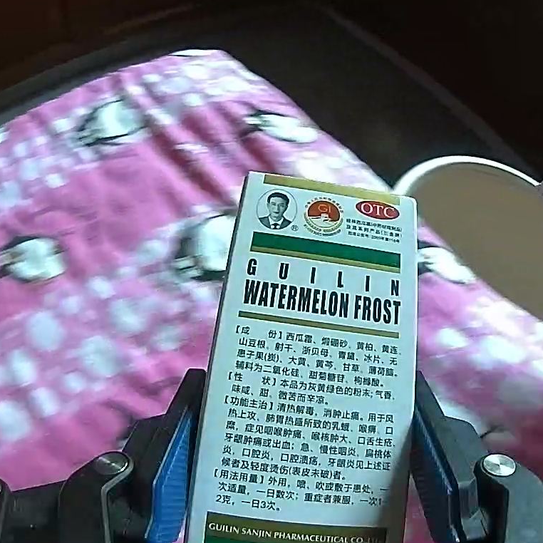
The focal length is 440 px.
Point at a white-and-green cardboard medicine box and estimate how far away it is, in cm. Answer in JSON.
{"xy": [311, 375], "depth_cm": 10.1}
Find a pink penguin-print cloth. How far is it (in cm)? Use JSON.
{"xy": [40, 353], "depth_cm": 19.6}
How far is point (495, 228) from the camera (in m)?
0.494
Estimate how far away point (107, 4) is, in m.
0.939
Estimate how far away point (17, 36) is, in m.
0.829
